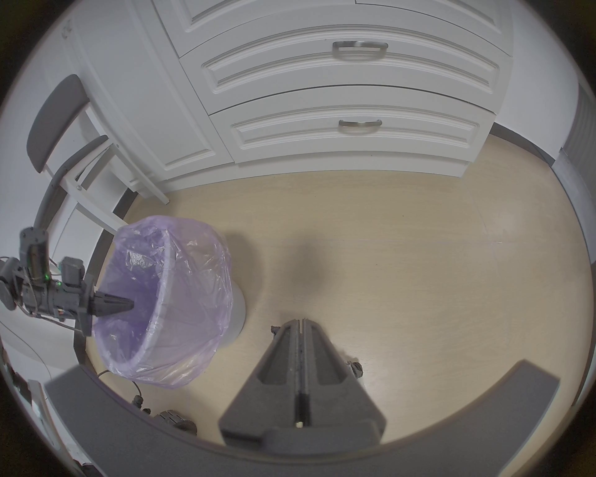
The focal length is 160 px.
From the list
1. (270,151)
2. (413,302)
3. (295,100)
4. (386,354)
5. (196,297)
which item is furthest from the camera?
(270,151)

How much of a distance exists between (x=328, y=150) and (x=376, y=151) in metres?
0.141

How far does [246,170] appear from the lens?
1.786ft

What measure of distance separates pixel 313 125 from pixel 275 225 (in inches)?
11.31

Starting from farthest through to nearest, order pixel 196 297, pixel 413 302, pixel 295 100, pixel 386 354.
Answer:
pixel 295 100
pixel 413 302
pixel 386 354
pixel 196 297

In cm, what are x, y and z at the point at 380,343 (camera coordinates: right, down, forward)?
(16.2, 20.4, 26.1)

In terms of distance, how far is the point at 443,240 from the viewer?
0.323 m

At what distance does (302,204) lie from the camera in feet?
1.507

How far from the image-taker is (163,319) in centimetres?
12.3

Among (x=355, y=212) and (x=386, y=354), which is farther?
(x=355, y=212)

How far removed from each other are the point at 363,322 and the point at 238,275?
1.024 feet

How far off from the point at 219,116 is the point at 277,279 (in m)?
0.465

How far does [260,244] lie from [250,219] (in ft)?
0.337

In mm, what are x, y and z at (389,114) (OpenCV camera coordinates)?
(223, -303, 298)

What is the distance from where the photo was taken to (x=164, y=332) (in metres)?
0.123

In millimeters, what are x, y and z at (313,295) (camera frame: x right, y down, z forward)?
(34, 121, 335)

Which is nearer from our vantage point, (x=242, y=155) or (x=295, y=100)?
(x=295, y=100)

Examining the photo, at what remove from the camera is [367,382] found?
0.230 metres

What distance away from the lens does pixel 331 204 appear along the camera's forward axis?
44.0 cm

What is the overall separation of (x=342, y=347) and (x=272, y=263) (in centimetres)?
24.5

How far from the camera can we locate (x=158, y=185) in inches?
25.10

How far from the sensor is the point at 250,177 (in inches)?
22.67
